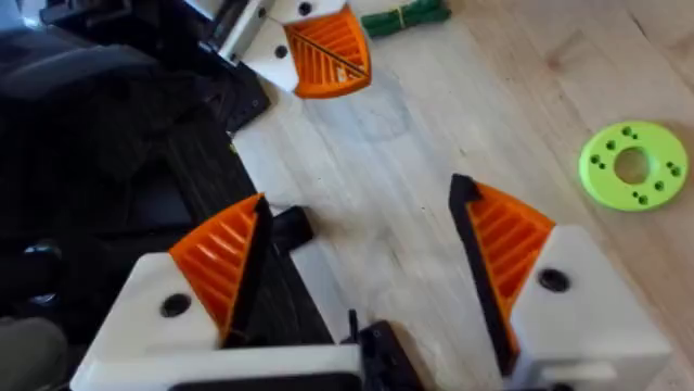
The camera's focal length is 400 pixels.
* **measured depth of the point at (362, 252):** 0.472 m
* **distance camera to the point at (332, 152):** 0.496 m
* **direct distance the point at (676, 49)–the point at (332, 152):** 0.389 m
* **camera range to the point at (676, 49):** 0.419 m
* **the point at (467, 330) depth:** 0.435 m
* **Euclidean distance the point at (362, 252) to the point at (433, 209):** 0.097 m
